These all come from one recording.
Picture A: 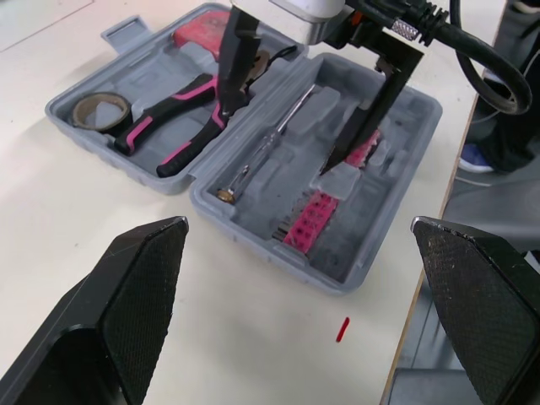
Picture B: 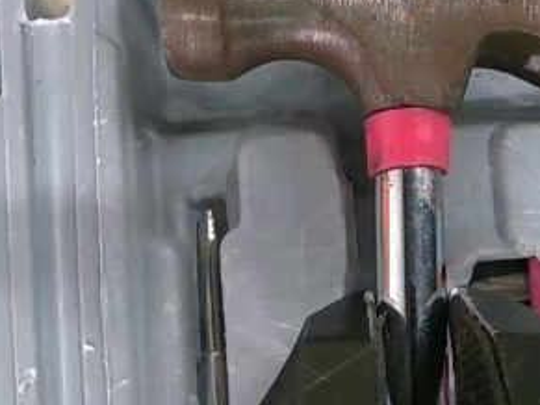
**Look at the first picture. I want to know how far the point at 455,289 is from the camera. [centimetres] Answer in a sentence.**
Looking through the camera, the point at 455,289 is about 8.2 centimetres away.

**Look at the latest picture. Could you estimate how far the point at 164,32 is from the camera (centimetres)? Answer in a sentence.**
The distance between the lens and the point at 164,32 is 11.0 centimetres.

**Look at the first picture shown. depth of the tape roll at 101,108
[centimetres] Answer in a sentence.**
From the lens, the tape roll at 101,108 is about 25.1 centimetres away.

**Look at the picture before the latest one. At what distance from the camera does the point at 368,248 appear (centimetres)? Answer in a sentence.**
Along the camera's viewing axis, the point at 368,248 is 20.3 centimetres out.

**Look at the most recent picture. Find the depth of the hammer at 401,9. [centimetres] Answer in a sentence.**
The distance from the camera to the hammer at 401,9 is 10.4 centimetres.

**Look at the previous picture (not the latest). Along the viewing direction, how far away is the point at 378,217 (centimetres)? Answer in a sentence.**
The camera sees the point at 378,217 at a depth of 22.0 centimetres.

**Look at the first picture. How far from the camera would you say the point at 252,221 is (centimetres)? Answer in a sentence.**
In camera coordinates, the point at 252,221 has a depth of 21.8 centimetres.

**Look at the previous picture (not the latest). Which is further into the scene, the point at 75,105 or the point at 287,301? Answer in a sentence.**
Between the point at 75,105 and the point at 287,301, the object deeper in the scene is the point at 75,105.

